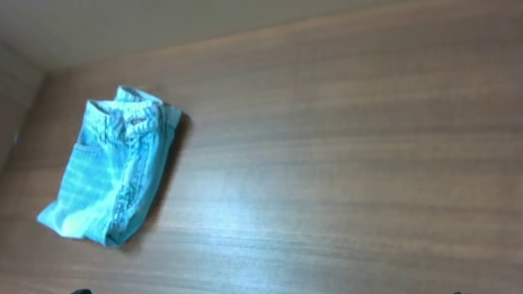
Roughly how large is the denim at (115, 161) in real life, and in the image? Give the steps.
Physical size ≈ 26.6 cm
Opposite edges: (83, 237), (145, 92)
Size in pixels = √((145 − 83)² + (237 − 92)²) = 158 px
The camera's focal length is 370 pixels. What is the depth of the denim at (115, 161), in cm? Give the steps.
Depth = focal length × physical size ÷ size in pixels = 370 × 26.6 ÷ 158 = 62.3 cm
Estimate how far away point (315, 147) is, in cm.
52.3
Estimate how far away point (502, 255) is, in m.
0.382
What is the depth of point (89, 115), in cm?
66.3
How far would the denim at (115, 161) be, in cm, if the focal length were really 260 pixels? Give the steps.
Depth = focal length × physical size ÷ size in pixels = 260 × 26.6 ÷ 158 = 43.8 cm
